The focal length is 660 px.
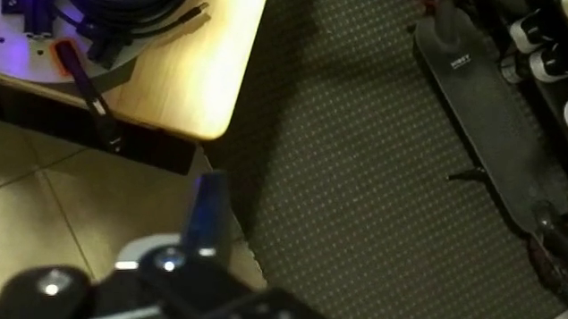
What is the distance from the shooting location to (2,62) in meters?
0.675

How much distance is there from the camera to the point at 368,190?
1.711 m

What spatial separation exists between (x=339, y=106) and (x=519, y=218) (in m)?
0.549

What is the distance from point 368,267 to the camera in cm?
168.8

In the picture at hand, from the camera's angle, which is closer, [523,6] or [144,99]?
[144,99]

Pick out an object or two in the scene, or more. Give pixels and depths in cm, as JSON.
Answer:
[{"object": "scooter", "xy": [490, 112], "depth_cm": 172.9}]

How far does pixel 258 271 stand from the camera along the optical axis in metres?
1.627

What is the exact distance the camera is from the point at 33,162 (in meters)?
1.522

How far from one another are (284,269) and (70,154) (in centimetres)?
58.6

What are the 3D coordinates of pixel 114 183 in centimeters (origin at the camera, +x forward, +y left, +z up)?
(155.8, 40.0, -5.6)

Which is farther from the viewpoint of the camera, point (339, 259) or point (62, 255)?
point (339, 259)

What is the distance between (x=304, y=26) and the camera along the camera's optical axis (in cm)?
172.5

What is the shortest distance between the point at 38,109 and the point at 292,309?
4.904 feet

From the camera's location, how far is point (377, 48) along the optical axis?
1.769m

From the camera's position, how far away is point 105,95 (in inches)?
27.71

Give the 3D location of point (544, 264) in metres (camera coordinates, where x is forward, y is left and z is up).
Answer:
(1.718, -0.678, -0.274)

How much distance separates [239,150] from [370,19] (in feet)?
1.703

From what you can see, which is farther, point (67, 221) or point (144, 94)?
point (67, 221)
